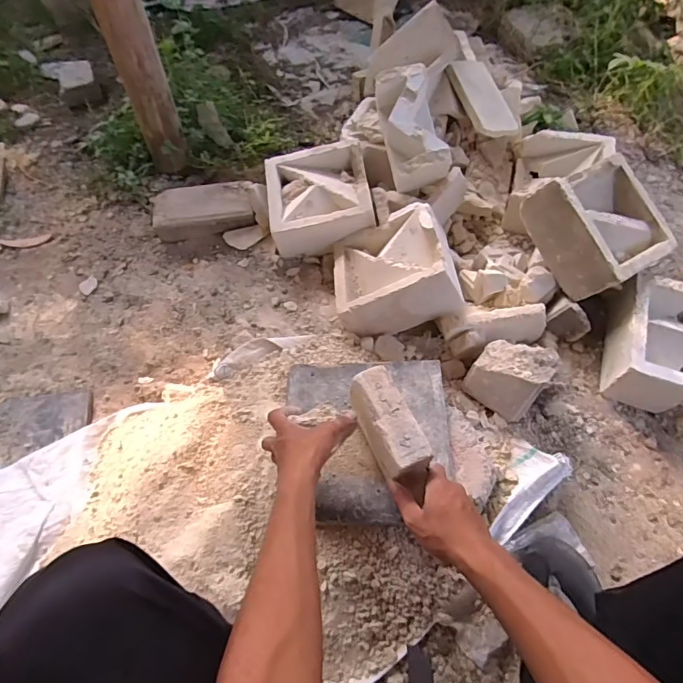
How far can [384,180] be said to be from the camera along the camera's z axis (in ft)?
3.303

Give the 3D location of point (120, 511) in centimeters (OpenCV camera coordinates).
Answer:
(-32.1, 24.7, 67.6)

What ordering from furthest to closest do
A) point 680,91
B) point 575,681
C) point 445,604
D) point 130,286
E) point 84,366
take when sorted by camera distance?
point 680,91 > point 130,286 > point 84,366 > point 445,604 > point 575,681

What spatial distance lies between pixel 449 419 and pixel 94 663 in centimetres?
52.9

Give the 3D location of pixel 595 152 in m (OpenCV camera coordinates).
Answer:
(0.520, -0.388, 0.952)

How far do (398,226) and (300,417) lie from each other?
1.423ft

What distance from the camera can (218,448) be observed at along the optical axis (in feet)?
2.334

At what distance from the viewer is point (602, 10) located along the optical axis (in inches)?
48.41

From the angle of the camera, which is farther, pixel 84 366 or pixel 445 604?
pixel 84 366

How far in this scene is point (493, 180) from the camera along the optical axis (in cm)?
102.8

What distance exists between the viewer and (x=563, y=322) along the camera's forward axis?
0.808 meters

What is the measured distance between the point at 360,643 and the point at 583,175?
806mm

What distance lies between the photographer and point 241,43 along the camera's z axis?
1.407 meters

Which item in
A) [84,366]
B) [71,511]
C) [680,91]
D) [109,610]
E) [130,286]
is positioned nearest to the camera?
[109,610]

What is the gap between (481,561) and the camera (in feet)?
1.526

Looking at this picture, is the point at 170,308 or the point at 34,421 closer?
the point at 34,421

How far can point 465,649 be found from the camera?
59.4 centimetres

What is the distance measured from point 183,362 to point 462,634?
24.14 inches

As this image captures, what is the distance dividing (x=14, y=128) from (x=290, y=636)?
1498mm

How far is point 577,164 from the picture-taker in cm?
97.6

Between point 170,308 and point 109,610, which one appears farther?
point 170,308

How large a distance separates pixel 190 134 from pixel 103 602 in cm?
103.2

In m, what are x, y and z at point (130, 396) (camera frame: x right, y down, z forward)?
(-0.372, 0.098, 0.819)
